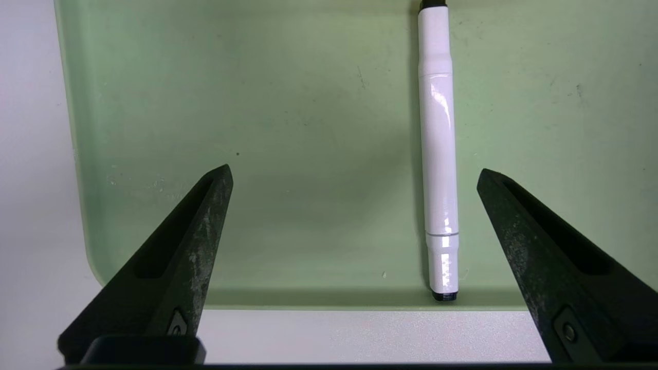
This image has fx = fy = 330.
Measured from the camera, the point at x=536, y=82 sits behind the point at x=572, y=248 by 0.088 m.
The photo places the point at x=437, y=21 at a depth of 0.158 m.
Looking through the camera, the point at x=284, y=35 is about 0.177 m away.
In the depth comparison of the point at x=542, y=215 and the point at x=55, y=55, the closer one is the point at x=542, y=215.
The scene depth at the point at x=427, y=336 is 0.192 m.
